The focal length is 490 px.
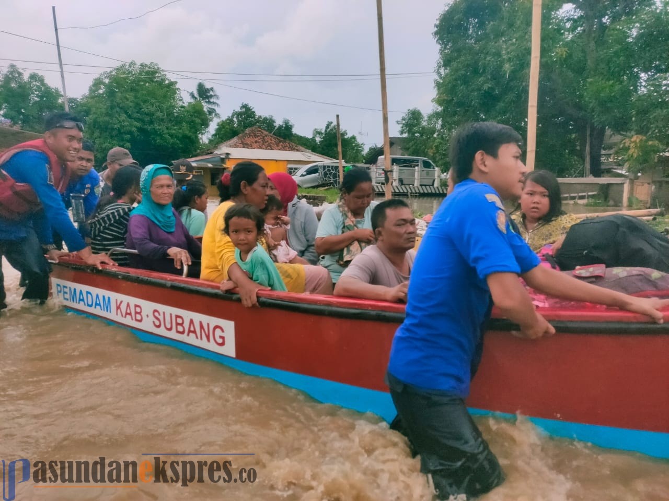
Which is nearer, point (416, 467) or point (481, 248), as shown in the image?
point (481, 248)

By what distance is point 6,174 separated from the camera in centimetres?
416

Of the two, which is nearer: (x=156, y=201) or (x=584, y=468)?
(x=584, y=468)

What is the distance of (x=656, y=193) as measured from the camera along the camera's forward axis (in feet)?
50.6

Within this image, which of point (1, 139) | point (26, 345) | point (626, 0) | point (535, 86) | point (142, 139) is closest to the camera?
point (26, 345)

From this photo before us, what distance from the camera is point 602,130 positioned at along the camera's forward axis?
19562mm

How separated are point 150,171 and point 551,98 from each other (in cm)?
1877

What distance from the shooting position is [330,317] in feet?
8.27

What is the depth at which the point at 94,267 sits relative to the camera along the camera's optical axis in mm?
4121

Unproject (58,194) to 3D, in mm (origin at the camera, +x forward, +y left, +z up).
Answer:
(4156, 2352, 478)

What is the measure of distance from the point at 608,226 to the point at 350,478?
172cm

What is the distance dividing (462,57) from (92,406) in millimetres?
20297

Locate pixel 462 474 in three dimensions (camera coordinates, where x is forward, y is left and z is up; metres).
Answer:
(1.74, -0.46, -0.80)

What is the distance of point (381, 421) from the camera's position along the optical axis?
2555 mm

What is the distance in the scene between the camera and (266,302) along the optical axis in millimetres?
2779

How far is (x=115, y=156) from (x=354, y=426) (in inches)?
178

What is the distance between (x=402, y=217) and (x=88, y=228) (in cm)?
338

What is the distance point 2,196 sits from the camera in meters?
4.18

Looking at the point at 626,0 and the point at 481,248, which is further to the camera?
the point at 626,0

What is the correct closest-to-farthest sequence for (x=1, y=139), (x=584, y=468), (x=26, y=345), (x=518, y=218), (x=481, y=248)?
(x=481, y=248) < (x=584, y=468) < (x=518, y=218) < (x=26, y=345) < (x=1, y=139)

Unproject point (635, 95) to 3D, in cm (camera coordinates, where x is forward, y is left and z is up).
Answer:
(1516, -934, 481)

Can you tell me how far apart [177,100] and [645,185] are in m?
26.7

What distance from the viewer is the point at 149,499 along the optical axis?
213 cm
